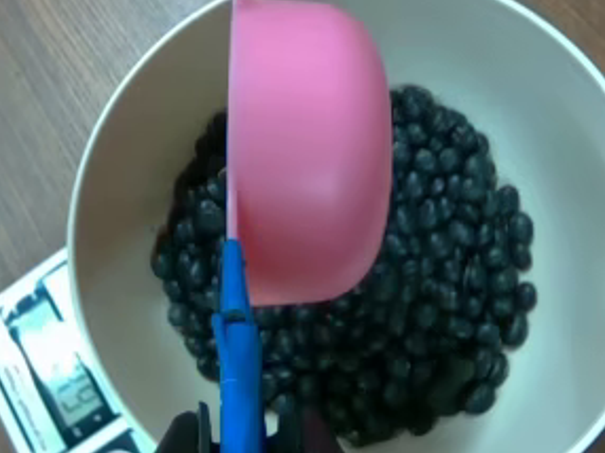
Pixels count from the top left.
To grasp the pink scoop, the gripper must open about 33 mm.
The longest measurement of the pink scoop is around 65 mm.
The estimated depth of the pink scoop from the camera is 133 mm.
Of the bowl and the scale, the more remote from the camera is the scale.
